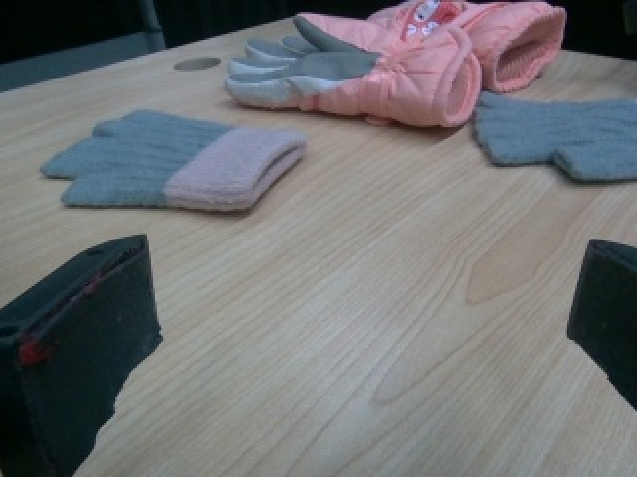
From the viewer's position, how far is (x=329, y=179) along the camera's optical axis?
0.837ft

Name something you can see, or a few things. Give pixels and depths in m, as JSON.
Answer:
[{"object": "grey palm", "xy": [369, 68], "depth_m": 0.298}]

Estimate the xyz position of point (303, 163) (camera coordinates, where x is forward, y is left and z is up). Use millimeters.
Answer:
(272, 9, 47)

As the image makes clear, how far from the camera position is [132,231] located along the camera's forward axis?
223 millimetres

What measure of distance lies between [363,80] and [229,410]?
0.233m

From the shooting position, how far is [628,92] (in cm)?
33.7

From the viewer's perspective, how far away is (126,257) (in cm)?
8.0

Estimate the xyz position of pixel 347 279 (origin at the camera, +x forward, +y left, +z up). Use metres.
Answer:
(0.187, -0.012, -0.018)

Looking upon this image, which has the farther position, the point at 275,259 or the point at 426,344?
the point at 275,259

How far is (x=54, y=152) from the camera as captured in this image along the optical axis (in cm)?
30.6

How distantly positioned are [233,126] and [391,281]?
17.3cm

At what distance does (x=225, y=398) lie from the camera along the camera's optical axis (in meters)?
0.145

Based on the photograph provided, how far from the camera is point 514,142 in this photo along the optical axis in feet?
0.874

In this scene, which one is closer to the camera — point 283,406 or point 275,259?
point 283,406

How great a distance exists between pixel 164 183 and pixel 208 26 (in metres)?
1.555

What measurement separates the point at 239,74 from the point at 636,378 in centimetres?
33.5

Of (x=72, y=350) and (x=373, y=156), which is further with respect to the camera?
(x=373, y=156)

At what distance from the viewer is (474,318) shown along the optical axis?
0.166 metres
